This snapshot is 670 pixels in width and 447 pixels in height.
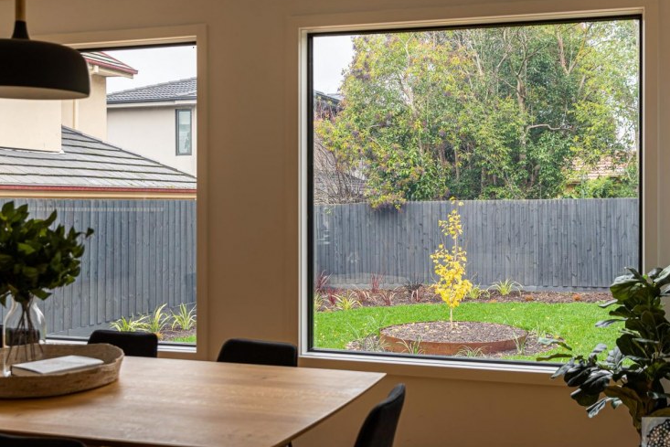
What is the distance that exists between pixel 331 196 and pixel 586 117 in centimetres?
142

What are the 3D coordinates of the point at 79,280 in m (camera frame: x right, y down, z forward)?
(-1.59, 0.35, 5.26)

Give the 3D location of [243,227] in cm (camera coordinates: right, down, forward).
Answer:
(-52, 2, 485)

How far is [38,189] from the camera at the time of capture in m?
5.33

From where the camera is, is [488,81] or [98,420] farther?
[488,81]

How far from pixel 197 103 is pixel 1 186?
1.52m

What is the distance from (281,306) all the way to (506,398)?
1.32 meters

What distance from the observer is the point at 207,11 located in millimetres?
4913

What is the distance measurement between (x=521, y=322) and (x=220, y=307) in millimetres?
1679

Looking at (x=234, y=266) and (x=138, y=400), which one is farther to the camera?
(x=234, y=266)

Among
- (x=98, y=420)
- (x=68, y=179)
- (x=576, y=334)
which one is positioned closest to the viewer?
(x=98, y=420)

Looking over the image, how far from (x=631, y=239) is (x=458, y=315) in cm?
97

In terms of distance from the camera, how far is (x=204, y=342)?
4.89 m

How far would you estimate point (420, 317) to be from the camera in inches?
185

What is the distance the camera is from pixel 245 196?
484cm

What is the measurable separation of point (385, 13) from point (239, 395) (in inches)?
101

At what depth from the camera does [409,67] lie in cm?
470

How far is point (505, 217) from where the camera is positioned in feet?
15.0

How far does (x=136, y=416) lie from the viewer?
97.5 inches

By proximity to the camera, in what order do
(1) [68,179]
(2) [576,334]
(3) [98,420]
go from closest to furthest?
(3) [98,420] < (2) [576,334] < (1) [68,179]

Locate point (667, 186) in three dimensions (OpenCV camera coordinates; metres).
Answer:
(1.62, -0.18, 4.22)

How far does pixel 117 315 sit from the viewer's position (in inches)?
205
